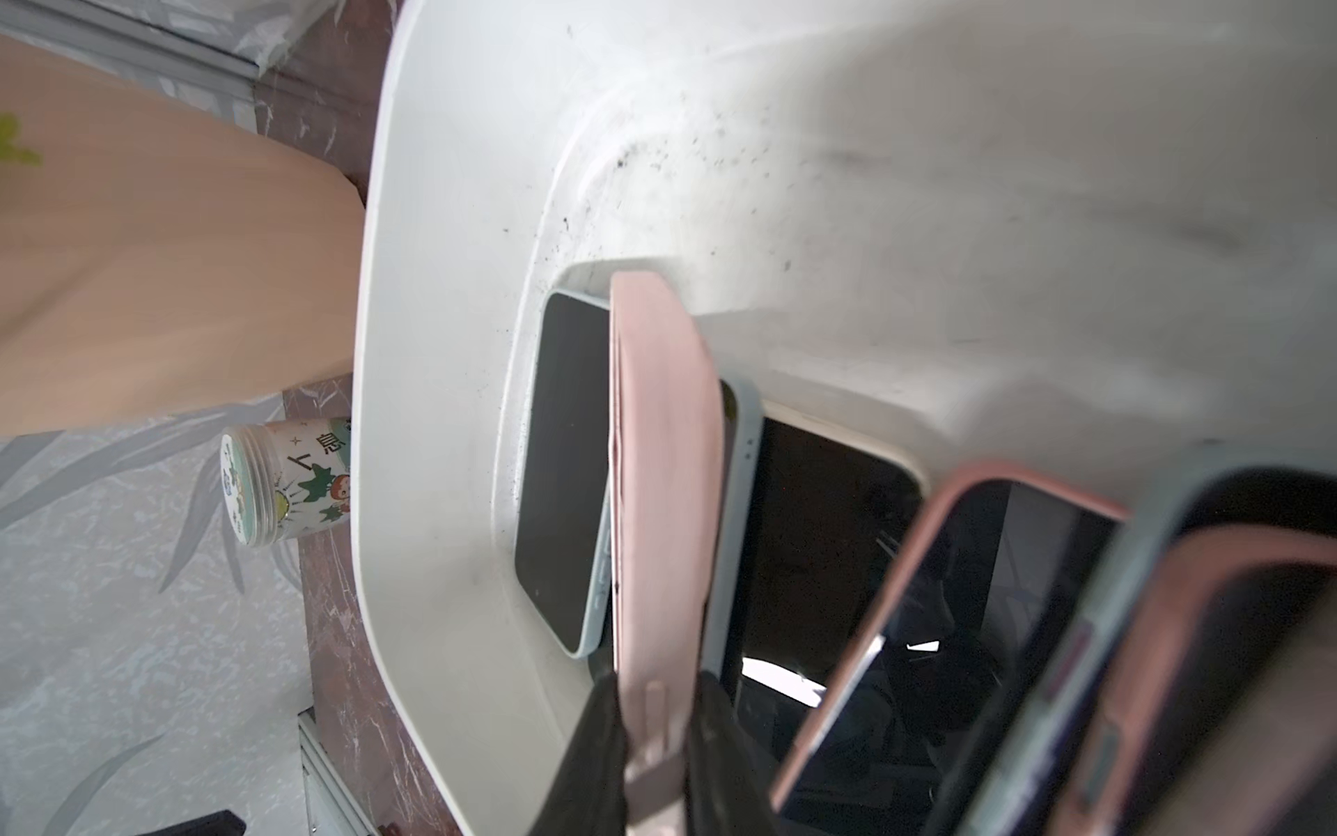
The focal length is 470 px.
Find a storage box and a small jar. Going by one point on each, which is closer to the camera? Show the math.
Storage box: at (448, 364), depth ≈ 21.8 cm
Small jar: at (289, 485), depth ≈ 32.7 cm
Depths: 21.8 < 32.7
Closer to the camera: storage box
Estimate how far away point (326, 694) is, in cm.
55.0
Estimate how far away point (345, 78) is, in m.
0.35
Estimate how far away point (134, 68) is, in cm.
44.8
